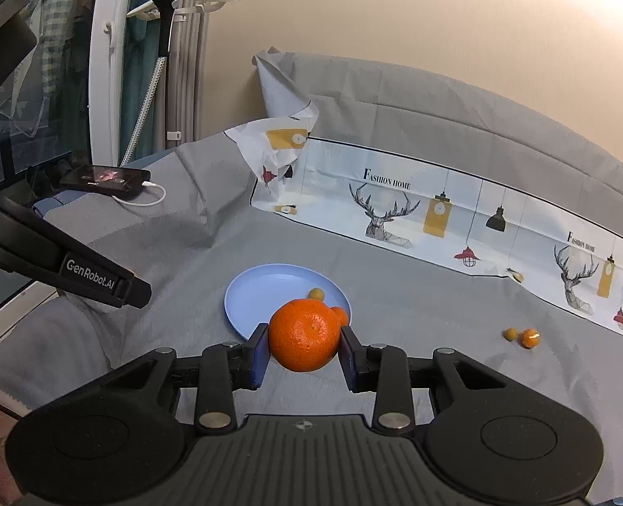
Depth check: is the spot at pixel (464, 299) in front of the spot at pixel (544, 362) from the camera's point of view?
no
The orange at (304, 335) is how far from the camera? A rough figure will do. Don't use digits.
five inches
Which has the lower depth value, the spot at pixel (201, 142) or the spot at pixel (321, 78)?
the spot at pixel (201, 142)
whats closer to the camera the spot at pixel (292, 410) or the spot at pixel (322, 42)
the spot at pixel (292, 410)
